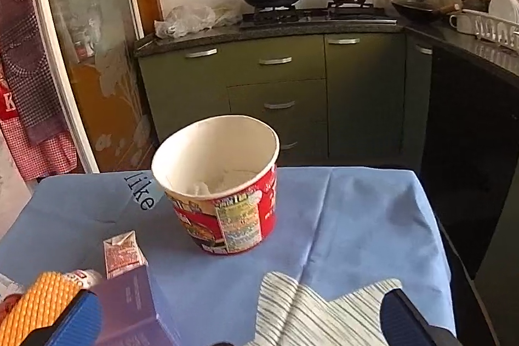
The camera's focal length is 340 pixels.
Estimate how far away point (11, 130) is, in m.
1.00
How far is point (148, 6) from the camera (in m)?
1.63
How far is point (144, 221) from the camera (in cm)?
44.8
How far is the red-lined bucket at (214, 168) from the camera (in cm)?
38.8
